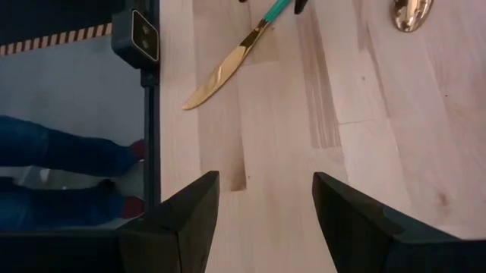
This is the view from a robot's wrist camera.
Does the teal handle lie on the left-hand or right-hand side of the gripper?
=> right
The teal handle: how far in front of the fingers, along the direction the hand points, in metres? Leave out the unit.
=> 0.206
